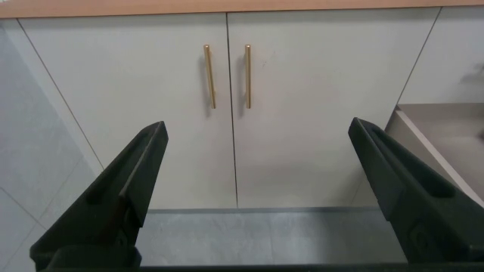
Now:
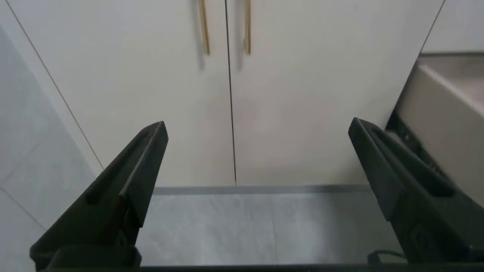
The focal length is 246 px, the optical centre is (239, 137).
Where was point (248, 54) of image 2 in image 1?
[248, 107]
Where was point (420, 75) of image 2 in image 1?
[397, 120]
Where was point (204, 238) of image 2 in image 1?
[208, 255]
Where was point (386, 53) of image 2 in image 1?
[369, 102]
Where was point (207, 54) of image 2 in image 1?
[213, 106]
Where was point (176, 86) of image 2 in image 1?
[185, 129]
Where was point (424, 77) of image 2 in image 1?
[399, 121]
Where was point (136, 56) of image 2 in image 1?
[151, 107]
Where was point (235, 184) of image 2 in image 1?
[236, 206]
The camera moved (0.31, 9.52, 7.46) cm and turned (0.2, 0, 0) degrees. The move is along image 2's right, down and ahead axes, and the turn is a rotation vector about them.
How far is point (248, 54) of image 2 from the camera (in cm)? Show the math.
In image 1: (248, 107)
Lens distortion: small
Corrected for the turn = (248, 107) rotated by (-0.2, 0, 0) degrees = (248, 108)
Parallax in y = 108 - 54 = 54 px
Pixels from centre = 108 - 137 = -29 px
Depth = (focal length * move down - pixels from centre * move ahead) / parallax = (246 * 9.52 - (-29) * 7.46) / 54 = (2341.92 - (-216.34)) / 54 = 2558.26 / 54 = 47.4 cm
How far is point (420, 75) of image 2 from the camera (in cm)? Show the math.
In image 1: (397, 120)
Lens distortion: too large to triangulate
Depth by eye: about 53.0 cm
